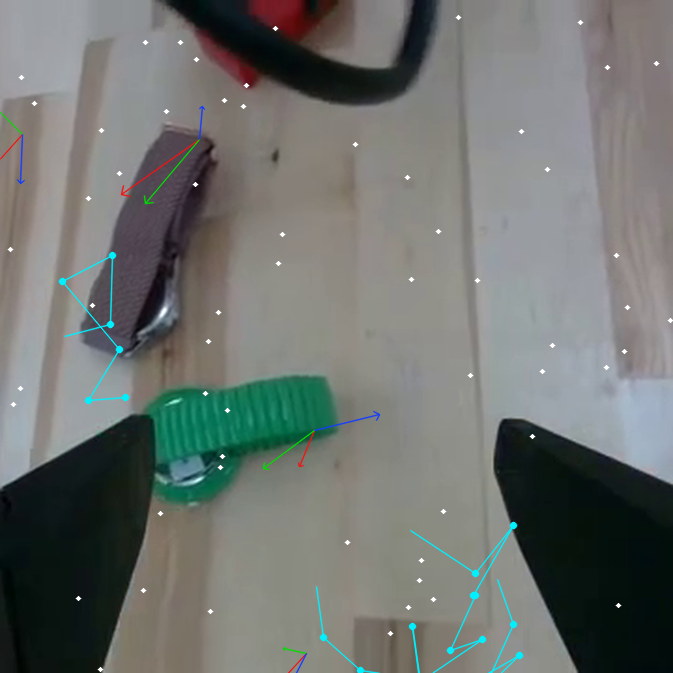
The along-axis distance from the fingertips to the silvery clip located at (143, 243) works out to 13.8 centimetres.
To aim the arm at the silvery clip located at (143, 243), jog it 6.0 centimetres left and 0.8 centimetres up.
